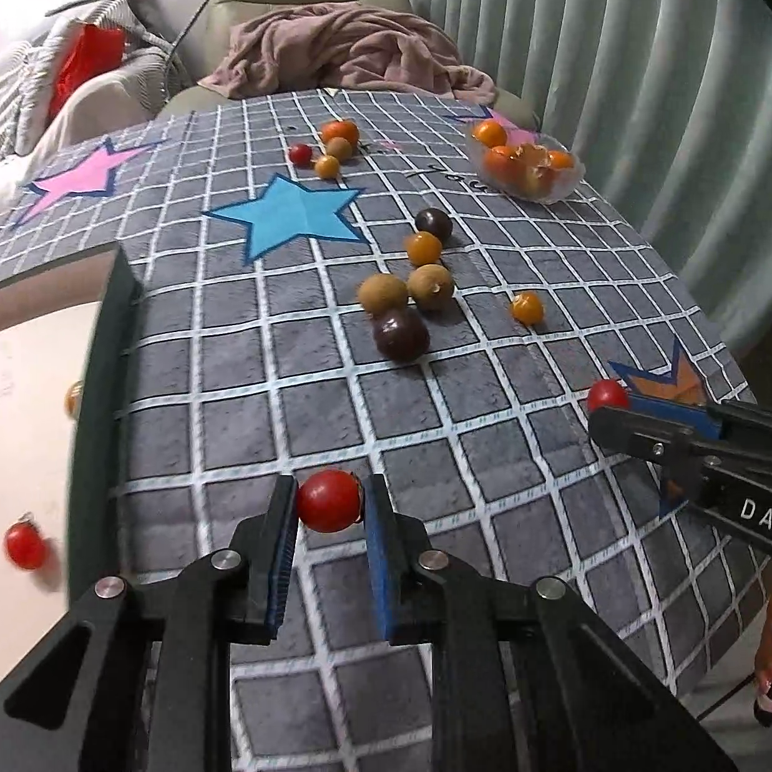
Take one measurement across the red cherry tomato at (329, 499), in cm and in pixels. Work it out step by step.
Actual span ≈ 2.0 cm
Endpoints: (329, 468), (329, 533)
Apparent span = 533 - 468 = 65 px
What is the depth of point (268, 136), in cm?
37.4
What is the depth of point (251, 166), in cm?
32.6
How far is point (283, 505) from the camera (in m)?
0.100
